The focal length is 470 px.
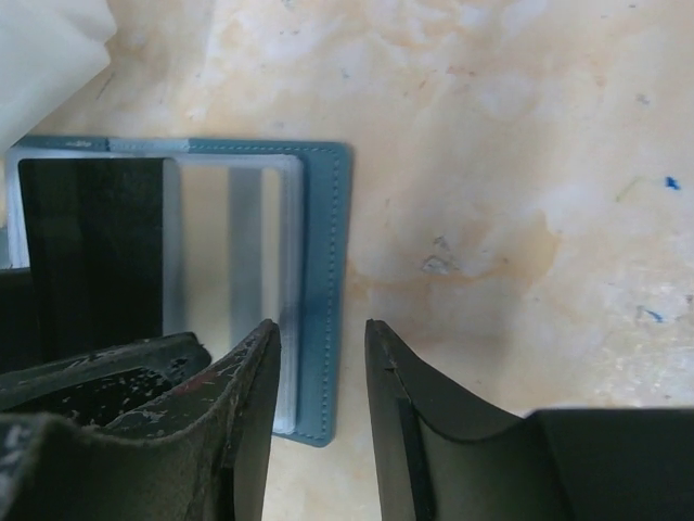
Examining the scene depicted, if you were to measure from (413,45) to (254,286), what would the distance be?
0.090 meters

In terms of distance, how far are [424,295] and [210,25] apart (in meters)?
0.117

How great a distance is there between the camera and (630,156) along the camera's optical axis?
12.1 cm

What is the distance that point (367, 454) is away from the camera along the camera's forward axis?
0.160 meters

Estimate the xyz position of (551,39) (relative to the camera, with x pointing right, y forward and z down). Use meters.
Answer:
(0.054, 0.124, -0.058)

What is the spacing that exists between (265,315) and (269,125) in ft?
0.210

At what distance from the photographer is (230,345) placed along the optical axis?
6.41 inches

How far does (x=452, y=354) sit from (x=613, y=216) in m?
0.059

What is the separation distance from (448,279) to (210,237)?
3.15 inches

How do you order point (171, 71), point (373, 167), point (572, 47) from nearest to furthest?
point (572, 47)
point (373, 167)
point (171, 71)

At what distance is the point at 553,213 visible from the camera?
13.0 cm

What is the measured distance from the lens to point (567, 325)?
0.132 m

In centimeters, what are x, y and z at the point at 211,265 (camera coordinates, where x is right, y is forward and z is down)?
(-4.7, 16.0, 0.2)

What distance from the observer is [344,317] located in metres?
0.156

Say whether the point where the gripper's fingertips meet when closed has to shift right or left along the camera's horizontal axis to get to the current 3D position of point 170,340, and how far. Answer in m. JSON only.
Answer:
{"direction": "left", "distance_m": 0.040}

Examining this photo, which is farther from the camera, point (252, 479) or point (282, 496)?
point (282, 496)

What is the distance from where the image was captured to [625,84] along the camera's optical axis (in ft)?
0.393

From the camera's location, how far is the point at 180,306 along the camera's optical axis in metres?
0.165

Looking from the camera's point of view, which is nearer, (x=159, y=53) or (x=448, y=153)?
(x=448, y=153)

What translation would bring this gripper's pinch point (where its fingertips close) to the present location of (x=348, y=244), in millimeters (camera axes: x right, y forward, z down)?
(8, 4, -27)

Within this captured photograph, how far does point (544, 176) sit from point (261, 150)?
8.9 centimetres

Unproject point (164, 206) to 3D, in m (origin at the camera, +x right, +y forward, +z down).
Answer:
(-0.063, 0.161, -0.019)

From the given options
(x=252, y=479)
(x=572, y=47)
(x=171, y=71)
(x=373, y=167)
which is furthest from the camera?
(x=171, y=71)

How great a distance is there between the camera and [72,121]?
0.623 feet

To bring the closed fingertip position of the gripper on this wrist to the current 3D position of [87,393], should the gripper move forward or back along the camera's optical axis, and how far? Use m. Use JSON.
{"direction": "back", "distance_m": 0.042}

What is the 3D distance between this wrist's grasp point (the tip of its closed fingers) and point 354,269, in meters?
0.021
